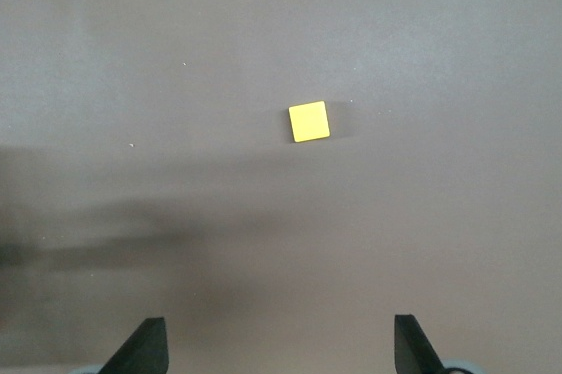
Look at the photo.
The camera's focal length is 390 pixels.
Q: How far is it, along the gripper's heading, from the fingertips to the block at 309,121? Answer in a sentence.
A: In the gripper's forward direction, the gap from the tips to the block at 309,121 measures 38.9 centimetres.
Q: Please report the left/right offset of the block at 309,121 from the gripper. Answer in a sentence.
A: The lateral offset of the block at 309,121 from the gripper fingertips is 1.9 centimetres right.
